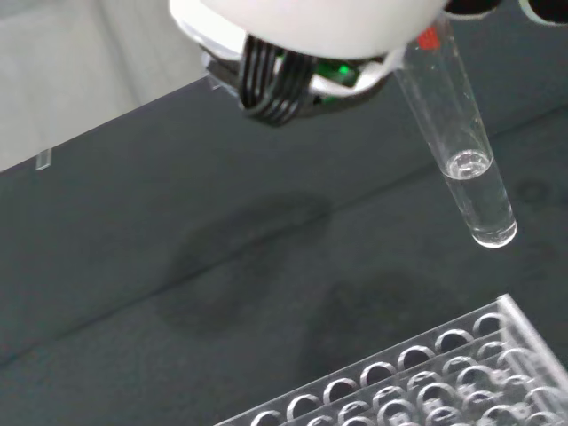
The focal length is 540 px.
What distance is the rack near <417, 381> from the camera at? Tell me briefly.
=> It's roughly 36.7 cm from the lens.
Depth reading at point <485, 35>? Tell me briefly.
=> It's 59.6 cm away.
